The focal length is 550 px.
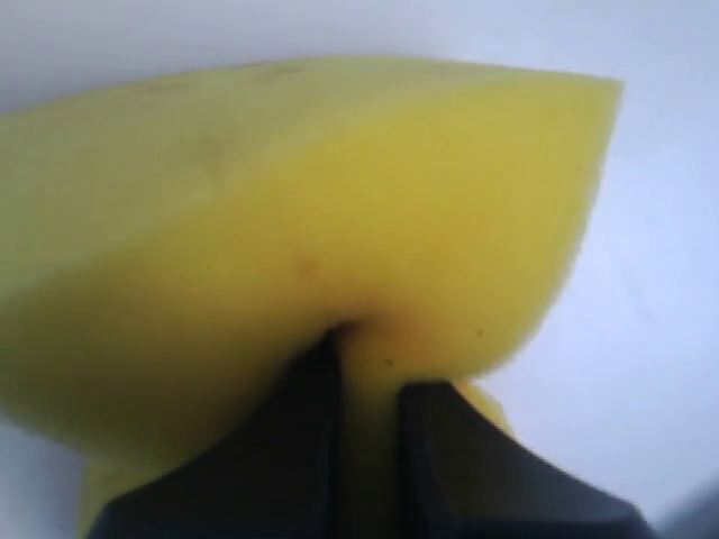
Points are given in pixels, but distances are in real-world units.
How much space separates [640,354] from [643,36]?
7.6 cm

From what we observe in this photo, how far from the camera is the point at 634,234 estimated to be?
0.133 m

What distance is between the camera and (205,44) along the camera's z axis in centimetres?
11.6

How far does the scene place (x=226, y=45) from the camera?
0.117 metres

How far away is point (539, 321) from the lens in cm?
13.3

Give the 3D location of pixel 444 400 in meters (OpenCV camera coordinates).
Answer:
(0.015, 0.026, 0.094)

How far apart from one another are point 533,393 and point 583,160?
0.058 m

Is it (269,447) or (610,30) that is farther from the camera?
(610,30)

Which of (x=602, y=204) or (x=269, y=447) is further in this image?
(x=602, y=204)

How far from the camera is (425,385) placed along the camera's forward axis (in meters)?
0.101

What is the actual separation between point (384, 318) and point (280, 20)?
0.219ft

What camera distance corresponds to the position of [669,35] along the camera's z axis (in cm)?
12.7

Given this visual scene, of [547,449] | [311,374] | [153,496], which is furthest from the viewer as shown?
[547,449]

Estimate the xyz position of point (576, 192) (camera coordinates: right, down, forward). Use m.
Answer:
(0.051, -0.013, 0.129)

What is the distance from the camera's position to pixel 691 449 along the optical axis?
0.147 metres

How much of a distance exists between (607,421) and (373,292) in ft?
0.240

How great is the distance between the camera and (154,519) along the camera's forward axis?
0.055m
